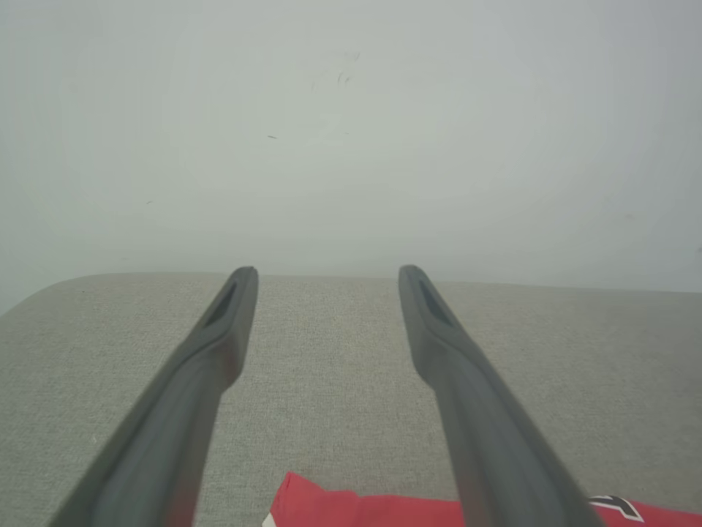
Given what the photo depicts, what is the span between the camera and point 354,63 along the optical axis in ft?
1.696

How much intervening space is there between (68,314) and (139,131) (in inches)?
12.24

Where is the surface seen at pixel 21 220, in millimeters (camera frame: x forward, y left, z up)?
(600, 586, 76)

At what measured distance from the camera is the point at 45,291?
440mm

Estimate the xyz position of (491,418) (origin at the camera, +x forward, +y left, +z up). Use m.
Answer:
(0.062, -0.024, -0.026)

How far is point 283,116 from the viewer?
545 millimetres

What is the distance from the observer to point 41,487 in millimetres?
215

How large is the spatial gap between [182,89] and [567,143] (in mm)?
620

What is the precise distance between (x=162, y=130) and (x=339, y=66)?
11.52 inches

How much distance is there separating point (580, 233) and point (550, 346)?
1.279 feet

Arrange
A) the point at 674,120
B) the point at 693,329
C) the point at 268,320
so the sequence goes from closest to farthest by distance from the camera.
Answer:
the point at 268,320
the point at 693,329
the point at 674,120

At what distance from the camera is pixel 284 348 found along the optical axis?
1.141 feet

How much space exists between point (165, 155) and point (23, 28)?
25.8 cm

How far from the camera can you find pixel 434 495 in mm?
235

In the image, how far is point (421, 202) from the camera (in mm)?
620

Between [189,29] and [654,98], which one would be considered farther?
[654,98]

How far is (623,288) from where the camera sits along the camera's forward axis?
73.0 cm

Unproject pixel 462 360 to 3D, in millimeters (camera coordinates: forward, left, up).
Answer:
(72, -22, -19)

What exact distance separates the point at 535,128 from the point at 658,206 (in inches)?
11.91

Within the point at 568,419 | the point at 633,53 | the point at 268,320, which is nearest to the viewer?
the point at 568,419

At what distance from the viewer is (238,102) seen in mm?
532

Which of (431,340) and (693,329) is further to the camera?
(693,329)
